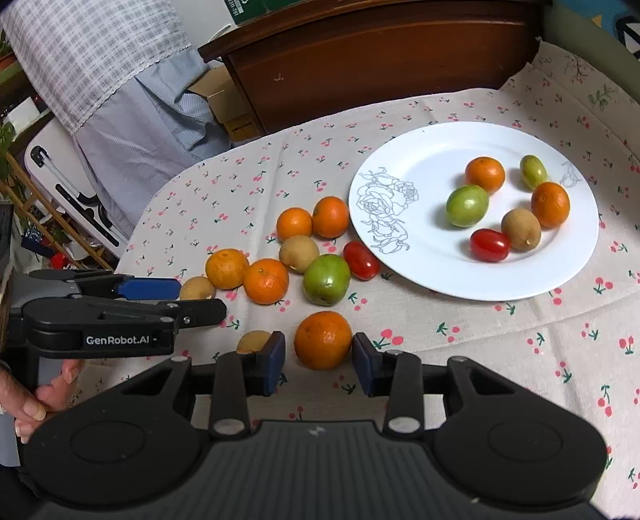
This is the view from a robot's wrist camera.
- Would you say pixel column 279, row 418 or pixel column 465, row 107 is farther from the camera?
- pixel column 465, row 107
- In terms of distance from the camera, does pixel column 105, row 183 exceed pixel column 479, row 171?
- yep
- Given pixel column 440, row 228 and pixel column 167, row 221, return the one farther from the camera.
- pixel column 167, row 221
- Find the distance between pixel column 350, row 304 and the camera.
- roughly 7.5 in
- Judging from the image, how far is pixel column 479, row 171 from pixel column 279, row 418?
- roughly 8.4 in
